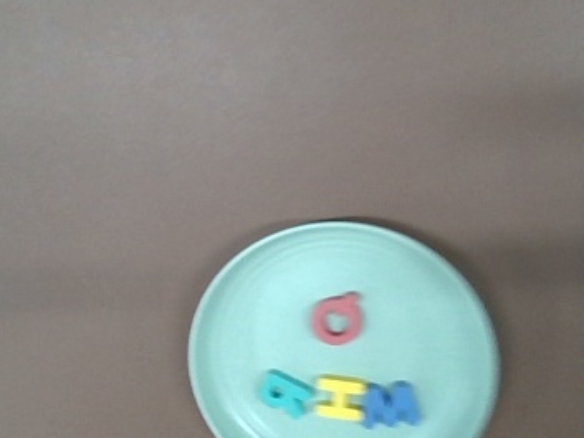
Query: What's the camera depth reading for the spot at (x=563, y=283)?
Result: about 40.5 centimetres
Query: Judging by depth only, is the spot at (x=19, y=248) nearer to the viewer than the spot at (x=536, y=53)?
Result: no
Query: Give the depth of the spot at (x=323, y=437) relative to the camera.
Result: about 44.7 centimetres
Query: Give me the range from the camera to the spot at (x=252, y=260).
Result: about 41.8 centimetres
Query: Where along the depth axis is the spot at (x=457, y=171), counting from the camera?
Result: about 40.2 centimetres
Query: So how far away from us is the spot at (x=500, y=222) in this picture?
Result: about 40.4 centimetres
